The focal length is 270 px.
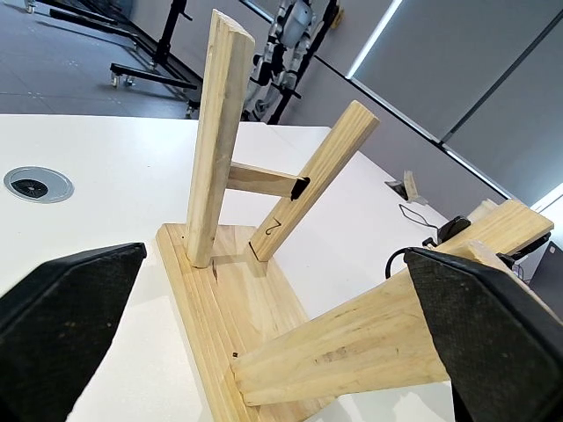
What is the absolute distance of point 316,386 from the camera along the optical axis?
0.527 ft

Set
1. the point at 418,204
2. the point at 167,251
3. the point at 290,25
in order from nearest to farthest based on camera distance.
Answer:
the point at 167,251 < the point at 418,204 < the point at 290,25

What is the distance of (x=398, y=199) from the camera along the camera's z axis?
41.83 inches

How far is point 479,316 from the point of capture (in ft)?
0.210

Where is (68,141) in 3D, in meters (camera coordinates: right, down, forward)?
(-0.281, -0.118, 0.352)

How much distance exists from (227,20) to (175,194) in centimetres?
26.9

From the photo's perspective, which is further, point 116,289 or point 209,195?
point 209,195

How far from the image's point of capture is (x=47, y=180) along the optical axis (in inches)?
11.62

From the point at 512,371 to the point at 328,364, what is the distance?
111mm

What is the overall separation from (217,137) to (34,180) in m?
0.236

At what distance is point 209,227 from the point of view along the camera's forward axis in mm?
252

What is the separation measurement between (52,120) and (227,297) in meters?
0.350

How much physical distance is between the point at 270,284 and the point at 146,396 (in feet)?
0.538

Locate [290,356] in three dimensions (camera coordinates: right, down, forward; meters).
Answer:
(0.006, 0.082, 0.173)

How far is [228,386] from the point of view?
8.39 inches

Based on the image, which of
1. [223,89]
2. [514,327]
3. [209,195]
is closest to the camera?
[514,327]

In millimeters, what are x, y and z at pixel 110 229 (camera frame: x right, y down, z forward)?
(-188, 0, 295)

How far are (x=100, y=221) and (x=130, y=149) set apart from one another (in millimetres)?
165

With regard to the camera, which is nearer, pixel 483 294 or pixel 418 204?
pixel 483 294

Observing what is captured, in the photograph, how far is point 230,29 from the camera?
156 millimetres

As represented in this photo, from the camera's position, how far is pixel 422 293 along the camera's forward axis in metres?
0.085

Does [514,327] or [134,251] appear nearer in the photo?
[514,327]

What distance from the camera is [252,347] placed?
9.80 inches
